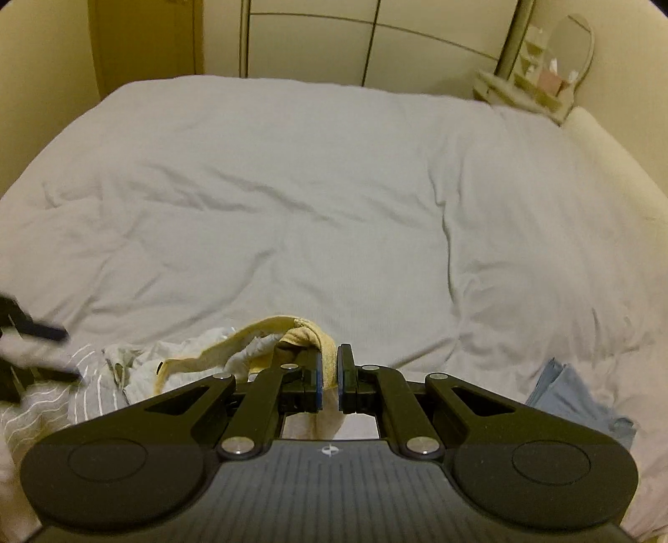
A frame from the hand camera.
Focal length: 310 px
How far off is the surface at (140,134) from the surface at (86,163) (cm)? The 3D distance between the surface at (86,163) and the surface at (140,134) comes to 13.8 centimetres.
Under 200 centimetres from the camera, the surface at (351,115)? Yes
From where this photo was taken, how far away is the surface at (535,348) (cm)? From the viewpoint of this photo, the surface at (535,348) is 34.0 centimetres away.
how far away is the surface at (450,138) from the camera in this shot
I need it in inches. The range from the camera to the surface at (450,138) is 24.3 inches.
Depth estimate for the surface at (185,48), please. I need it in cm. From the viewpoint of this photo, the surface at (185,48) is 136.2 centimetres away.
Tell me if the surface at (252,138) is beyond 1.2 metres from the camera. No
